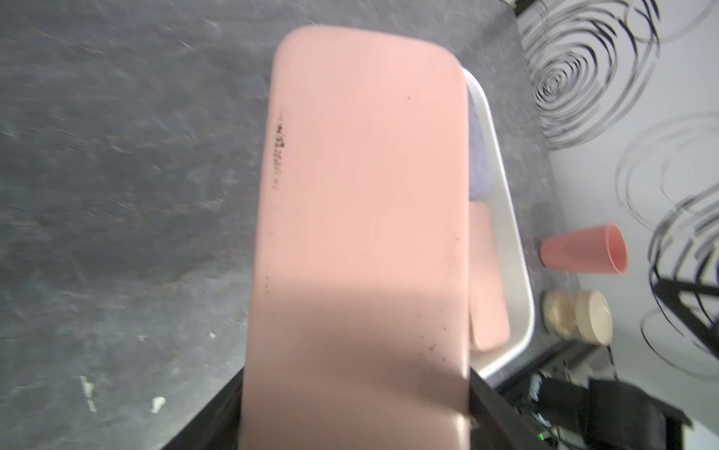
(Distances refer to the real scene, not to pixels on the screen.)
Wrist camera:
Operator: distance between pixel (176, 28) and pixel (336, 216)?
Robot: Roughly 30.3 centimetres.
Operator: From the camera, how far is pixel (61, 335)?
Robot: Its depth is about 18.0 centimetres.
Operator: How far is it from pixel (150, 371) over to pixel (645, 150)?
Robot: Looks like 83.8 centimetres.
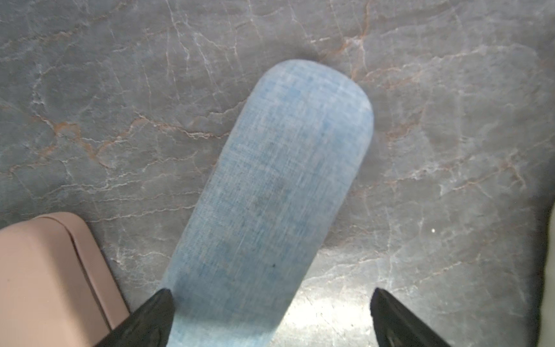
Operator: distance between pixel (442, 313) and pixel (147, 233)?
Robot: Roughly 18.8 centimetres.
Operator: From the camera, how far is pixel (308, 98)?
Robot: Its depth is about 9.4 centimetres.
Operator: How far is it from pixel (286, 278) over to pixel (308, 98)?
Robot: Looks like 7.5 centimetres.
